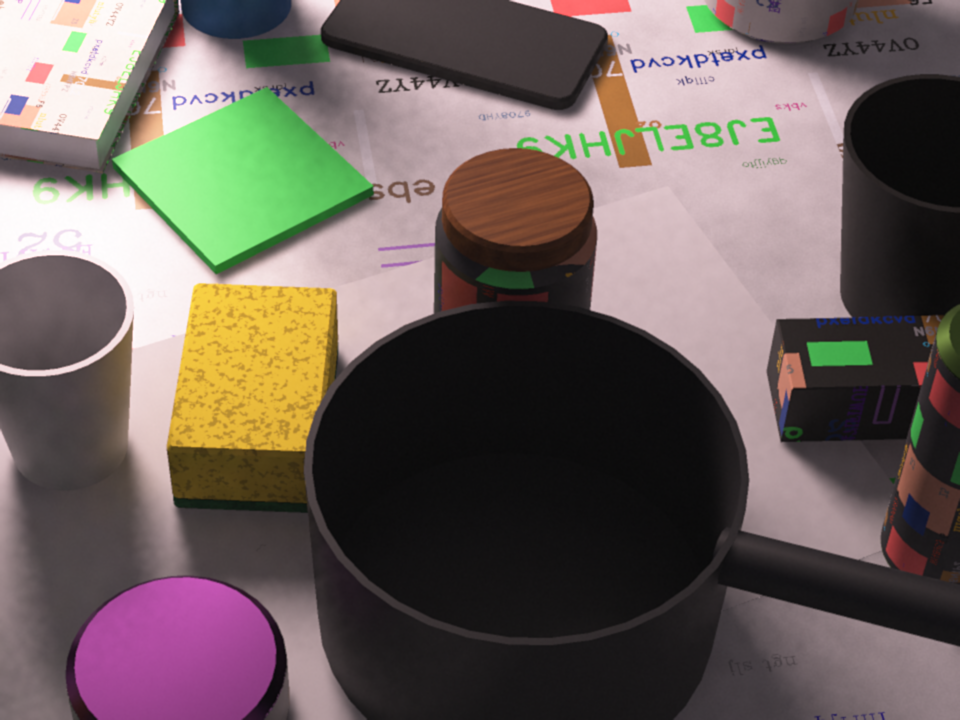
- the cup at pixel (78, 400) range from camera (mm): 848
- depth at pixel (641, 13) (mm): 1133
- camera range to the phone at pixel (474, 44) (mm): 1098
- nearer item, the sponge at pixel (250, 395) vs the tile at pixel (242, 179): sponge
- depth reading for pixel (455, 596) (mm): 862
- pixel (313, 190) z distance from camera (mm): 1022
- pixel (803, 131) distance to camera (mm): 1071
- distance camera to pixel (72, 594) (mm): 862
